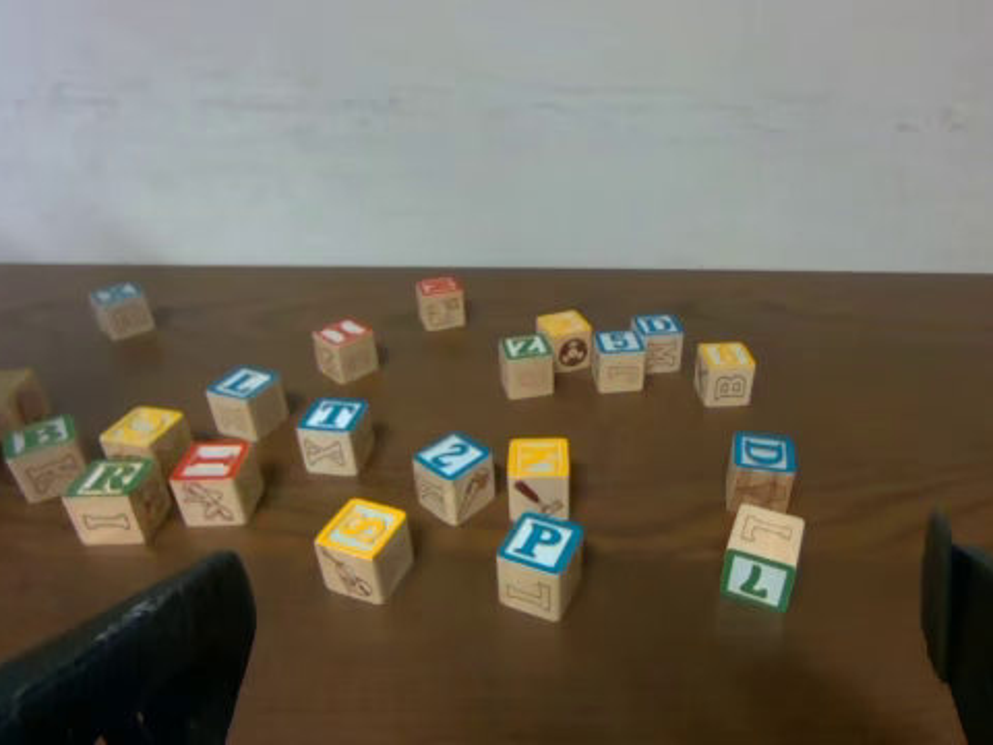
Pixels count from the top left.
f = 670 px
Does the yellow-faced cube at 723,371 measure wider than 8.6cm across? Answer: nope
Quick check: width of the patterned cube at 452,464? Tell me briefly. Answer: 4.3cm, roughly.
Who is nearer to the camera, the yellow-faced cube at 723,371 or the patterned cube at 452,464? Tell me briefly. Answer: The patterned cube is nearer the lens.
